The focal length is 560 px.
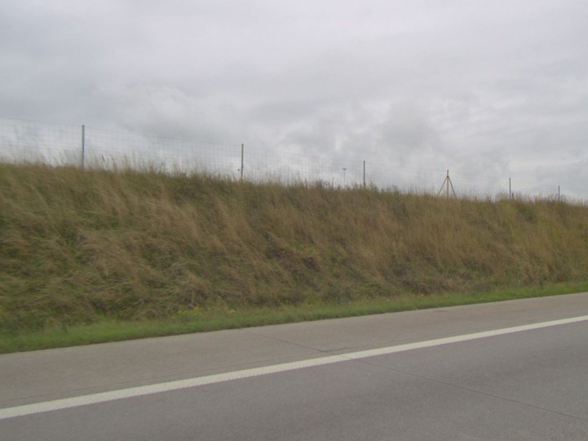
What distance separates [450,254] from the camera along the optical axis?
65.0 feet

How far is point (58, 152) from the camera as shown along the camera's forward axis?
16.1 m

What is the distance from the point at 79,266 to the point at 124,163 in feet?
15.9

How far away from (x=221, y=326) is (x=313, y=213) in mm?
9607

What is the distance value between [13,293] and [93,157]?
599cm

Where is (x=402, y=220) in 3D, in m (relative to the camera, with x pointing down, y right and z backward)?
(0.01, 4.12, -20.81)

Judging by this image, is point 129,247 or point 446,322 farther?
point 129,247

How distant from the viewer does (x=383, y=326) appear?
944cm

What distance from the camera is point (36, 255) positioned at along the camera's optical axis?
12753 millimetres

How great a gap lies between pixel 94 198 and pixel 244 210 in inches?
167

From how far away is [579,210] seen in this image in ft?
98.5

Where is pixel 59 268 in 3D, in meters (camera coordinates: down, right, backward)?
(1.01, -5.04, -12.62)

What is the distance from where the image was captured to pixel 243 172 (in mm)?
19365

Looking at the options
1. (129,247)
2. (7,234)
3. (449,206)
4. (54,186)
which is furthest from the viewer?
(449,206)

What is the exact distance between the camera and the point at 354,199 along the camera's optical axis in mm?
20774

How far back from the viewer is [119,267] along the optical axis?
12.9 meters

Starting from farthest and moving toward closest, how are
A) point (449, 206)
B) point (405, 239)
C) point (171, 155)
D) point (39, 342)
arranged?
point (449, 206) → point (405, 239) → point (171, 155) → point (39, 342)

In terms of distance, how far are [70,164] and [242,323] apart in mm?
8813

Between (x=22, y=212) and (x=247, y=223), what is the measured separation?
5.66 metres

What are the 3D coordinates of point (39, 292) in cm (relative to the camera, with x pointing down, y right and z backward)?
(141, -514, -1185)

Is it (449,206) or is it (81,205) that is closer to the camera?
(81,205)

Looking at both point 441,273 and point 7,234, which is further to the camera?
point 441,273

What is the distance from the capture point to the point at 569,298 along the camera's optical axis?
13791 mm
